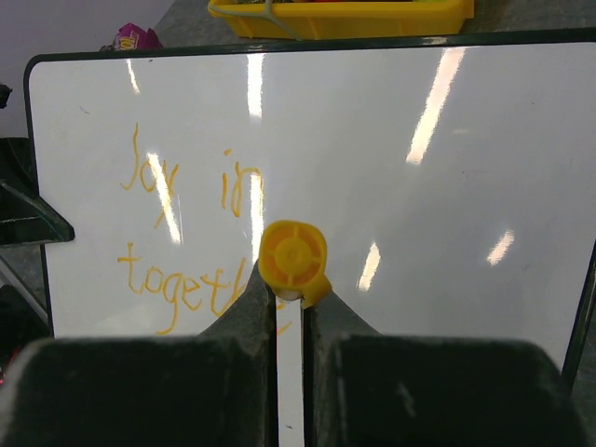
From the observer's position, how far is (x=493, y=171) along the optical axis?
178mm

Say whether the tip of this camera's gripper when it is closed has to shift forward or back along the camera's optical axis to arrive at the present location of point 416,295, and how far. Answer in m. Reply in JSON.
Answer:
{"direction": "forward", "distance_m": 0.053}

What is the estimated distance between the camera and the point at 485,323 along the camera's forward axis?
0.627 feet

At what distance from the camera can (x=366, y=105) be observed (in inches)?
7.92

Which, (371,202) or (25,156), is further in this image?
(25,156)

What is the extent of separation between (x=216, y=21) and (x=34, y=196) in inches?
18.23

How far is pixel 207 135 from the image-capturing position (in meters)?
0.248

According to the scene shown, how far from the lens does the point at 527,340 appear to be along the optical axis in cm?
19.3

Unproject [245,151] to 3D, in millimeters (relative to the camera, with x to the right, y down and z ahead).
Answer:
(-33, -48, 238)

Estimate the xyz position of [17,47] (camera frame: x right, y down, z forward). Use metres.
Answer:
(-0.482, -0.305, 0.622)

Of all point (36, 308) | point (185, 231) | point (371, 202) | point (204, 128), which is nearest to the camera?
point (371, 202)

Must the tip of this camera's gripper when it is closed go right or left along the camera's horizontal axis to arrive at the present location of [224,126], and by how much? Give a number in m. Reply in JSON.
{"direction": "left", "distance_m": 0.045}

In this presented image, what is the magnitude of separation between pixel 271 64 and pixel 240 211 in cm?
9.5

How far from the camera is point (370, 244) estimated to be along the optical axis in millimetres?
210

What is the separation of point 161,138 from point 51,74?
0.124 metres

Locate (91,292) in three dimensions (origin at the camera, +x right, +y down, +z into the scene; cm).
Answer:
(-18.4, 6.2, 32.5)

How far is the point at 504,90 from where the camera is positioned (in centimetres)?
17.0

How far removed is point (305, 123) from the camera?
0.714ft

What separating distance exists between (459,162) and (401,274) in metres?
0.067

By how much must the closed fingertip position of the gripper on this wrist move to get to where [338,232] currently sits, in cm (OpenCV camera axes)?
(2.7, -1.3, 6.9)

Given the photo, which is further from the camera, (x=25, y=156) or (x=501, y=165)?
(x=25, y=156)

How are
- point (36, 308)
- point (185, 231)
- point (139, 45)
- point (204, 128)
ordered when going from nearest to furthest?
point (204, 128)
point (185, 231)
point (36, 308)
point (139, 45)

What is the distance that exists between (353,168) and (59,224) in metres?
0.266

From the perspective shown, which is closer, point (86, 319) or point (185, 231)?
point (185, 231)

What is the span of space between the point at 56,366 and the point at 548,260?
20.5cm

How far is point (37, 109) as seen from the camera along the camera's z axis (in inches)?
12.18

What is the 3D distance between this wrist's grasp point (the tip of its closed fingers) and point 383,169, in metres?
0.088
